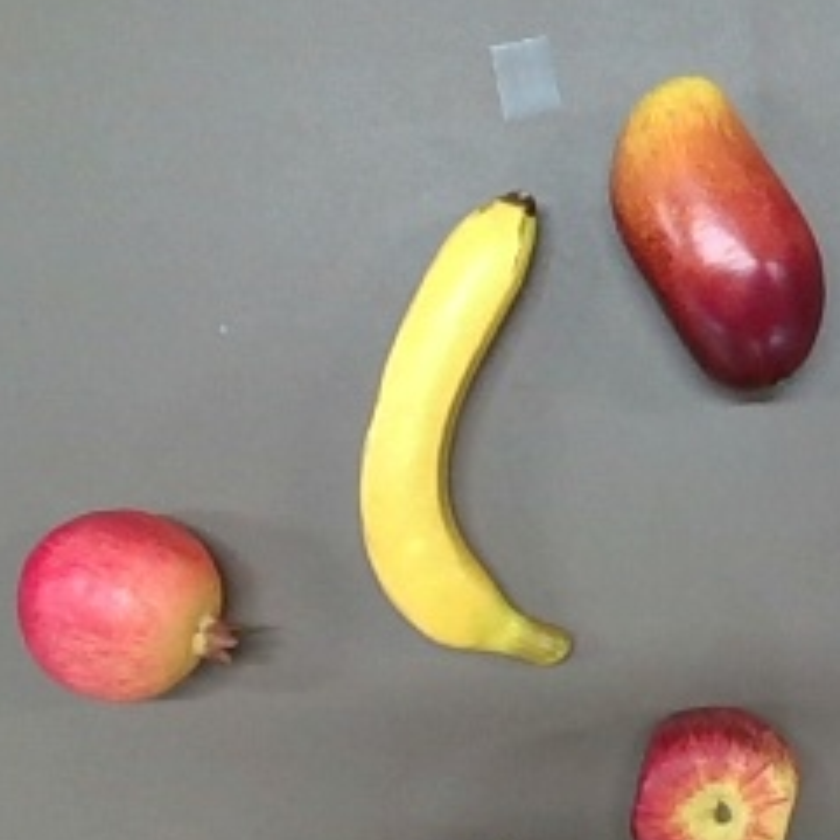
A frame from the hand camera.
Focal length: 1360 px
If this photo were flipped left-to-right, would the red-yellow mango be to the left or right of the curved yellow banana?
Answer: Left.
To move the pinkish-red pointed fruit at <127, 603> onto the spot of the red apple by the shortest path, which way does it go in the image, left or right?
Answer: Right.
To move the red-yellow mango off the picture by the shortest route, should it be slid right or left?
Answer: Right.
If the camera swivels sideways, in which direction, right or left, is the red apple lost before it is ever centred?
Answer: Left.
